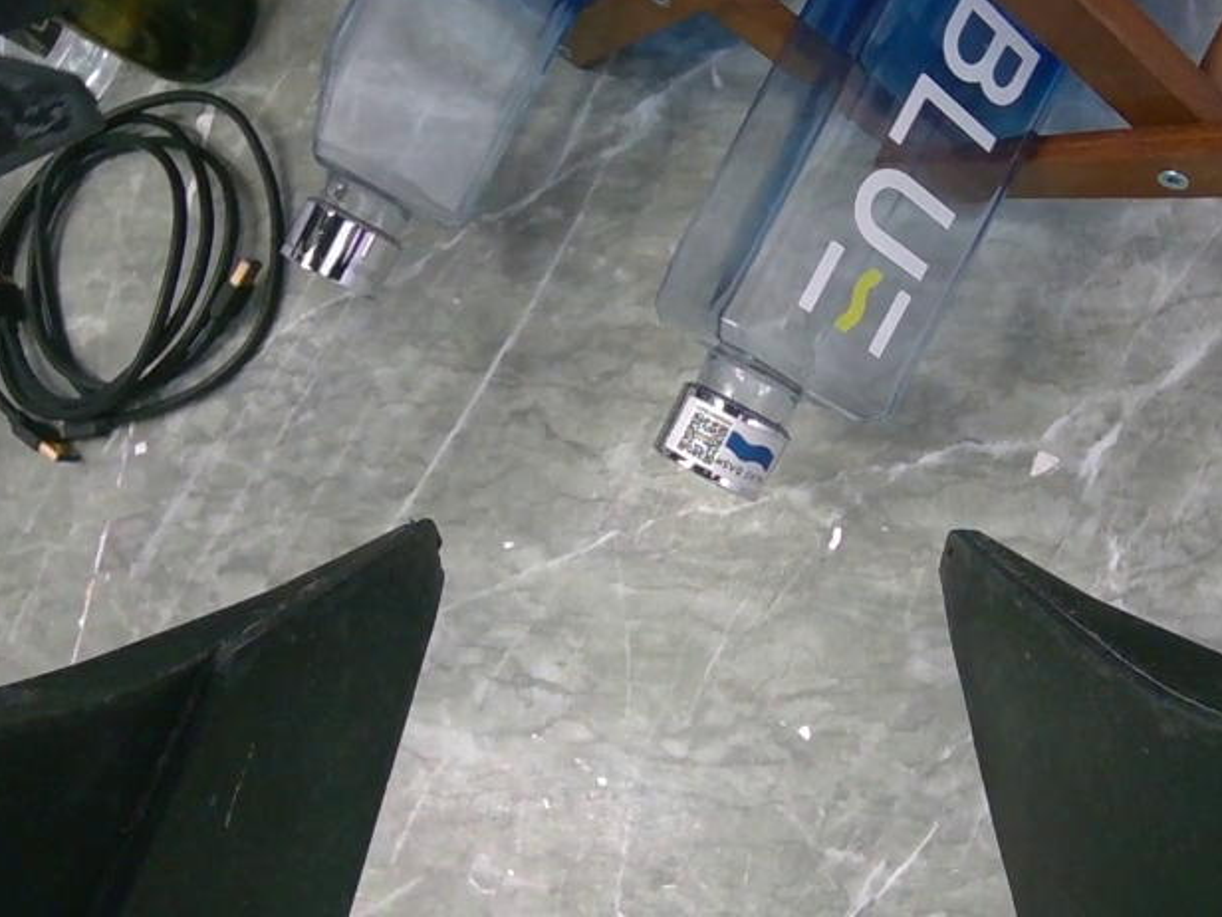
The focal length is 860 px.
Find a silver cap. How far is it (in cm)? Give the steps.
Position in the image: (338, 247)
Edge pixels: (326, 276), (356, 216)
Apparent size = √((356 − 326)² + (276 − 216)²) = 67 px
True size ≈ 2.2 cm
Depth = focal length × true size ÷ apparent size = 860 × 2.2 ÷ 67 = 28.2 cm
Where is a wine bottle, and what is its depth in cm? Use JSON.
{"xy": [163, 12], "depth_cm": 38.2}
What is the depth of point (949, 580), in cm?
14.4
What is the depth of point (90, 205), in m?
0.434
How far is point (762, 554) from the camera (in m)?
0.312
